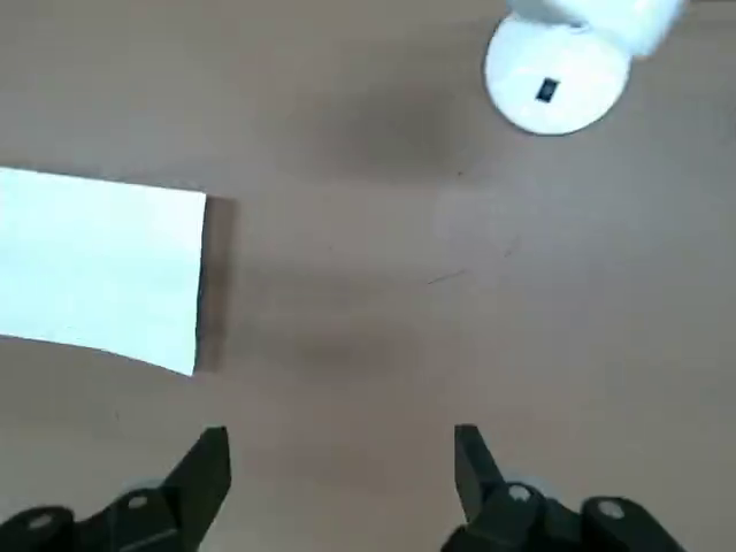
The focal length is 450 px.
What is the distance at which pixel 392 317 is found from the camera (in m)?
0.496

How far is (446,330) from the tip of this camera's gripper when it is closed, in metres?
0.345

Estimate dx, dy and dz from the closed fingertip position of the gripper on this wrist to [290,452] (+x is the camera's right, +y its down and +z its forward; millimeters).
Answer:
(-85, 152, 371)

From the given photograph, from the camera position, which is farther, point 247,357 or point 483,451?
point 247,357

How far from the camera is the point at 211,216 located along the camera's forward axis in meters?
0.517

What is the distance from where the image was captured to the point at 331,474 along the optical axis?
1.709 ft

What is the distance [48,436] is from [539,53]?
0.738 metres

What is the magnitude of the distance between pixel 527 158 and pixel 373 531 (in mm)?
454

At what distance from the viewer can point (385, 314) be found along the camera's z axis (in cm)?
49.6

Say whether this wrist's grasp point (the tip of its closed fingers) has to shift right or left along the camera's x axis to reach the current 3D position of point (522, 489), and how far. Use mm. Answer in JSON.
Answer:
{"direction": "right", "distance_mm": 43}

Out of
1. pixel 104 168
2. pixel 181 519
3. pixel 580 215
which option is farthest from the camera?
pixel 104 168

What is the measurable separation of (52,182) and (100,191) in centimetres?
6.5

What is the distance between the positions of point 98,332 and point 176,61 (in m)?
0.338

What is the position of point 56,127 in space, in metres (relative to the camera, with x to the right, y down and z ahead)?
(-0.378, -0.183, 0.533)

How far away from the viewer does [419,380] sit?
497 millimetres

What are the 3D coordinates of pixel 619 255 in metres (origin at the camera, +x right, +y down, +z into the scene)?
(0.257, -0.023, 0.456)

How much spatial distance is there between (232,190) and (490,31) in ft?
1.065

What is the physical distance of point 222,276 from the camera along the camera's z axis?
0.522 metres

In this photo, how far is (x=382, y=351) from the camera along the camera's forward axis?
0.501 meters

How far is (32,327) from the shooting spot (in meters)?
0.556

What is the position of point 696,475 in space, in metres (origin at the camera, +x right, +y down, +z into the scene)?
(0.341, 0.207, 0.462)

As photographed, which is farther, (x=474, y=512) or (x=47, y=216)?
(x=47, y=216)

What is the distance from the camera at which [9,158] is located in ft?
1.789

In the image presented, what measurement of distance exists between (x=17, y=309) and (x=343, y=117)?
0.472m

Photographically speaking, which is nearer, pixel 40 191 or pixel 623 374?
pixel 623 374

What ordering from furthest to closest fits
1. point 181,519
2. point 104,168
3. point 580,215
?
1. point 104,168
2. point 580,215
3. point 181,519

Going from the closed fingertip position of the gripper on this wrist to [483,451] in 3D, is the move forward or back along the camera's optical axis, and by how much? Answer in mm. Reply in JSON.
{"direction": "back", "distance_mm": 35}
